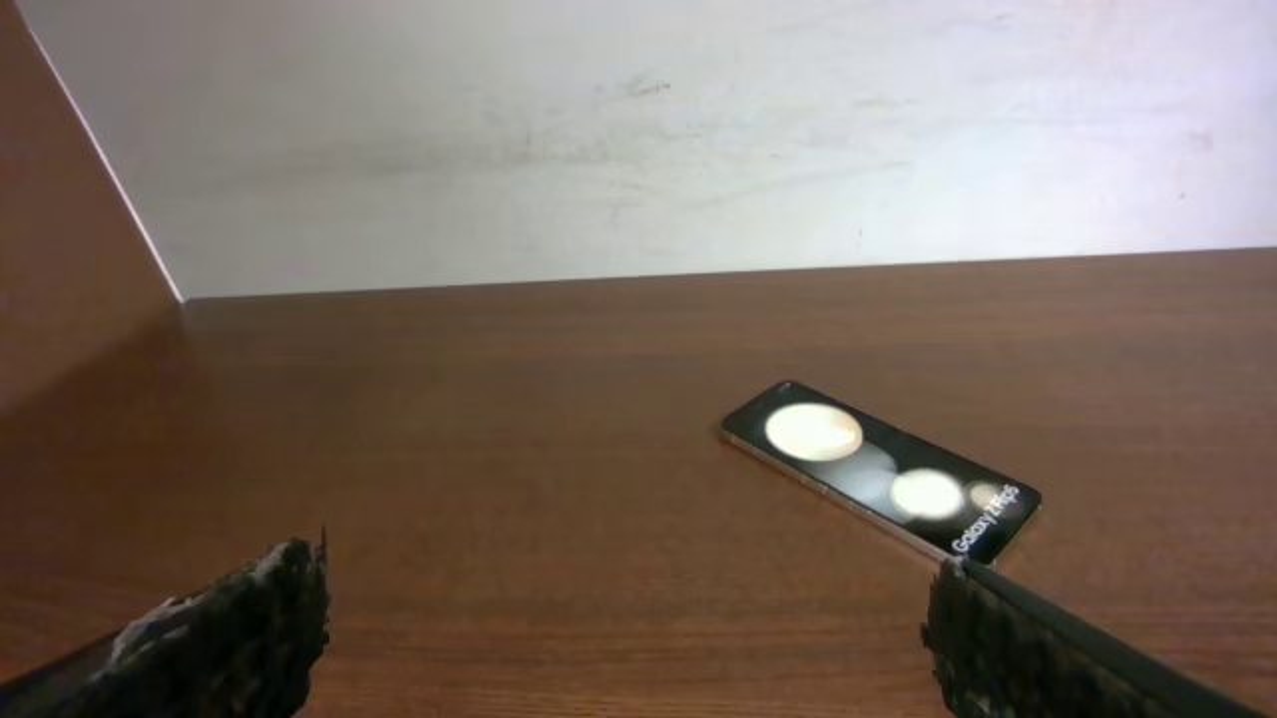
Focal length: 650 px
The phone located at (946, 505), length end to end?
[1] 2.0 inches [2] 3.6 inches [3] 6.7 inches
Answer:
[3] 6.7 inches
